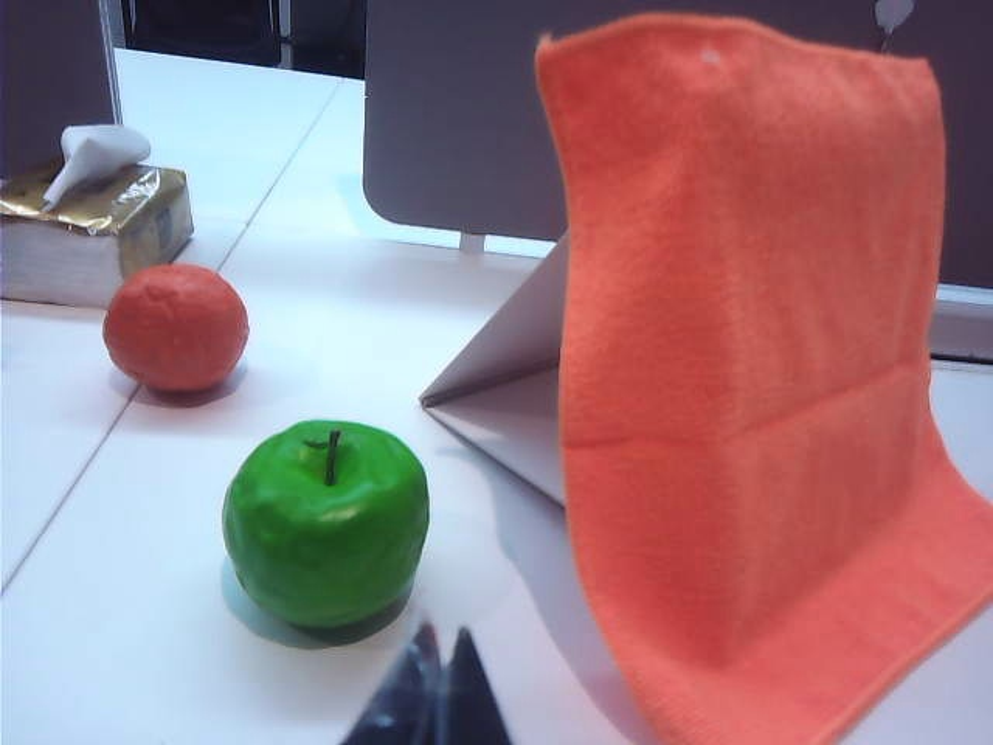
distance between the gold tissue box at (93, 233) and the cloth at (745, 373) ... 16.0 inches.
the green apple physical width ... 3.1 inches.
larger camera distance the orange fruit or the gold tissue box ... The gold tissue box.
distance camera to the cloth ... 10.6 inches.
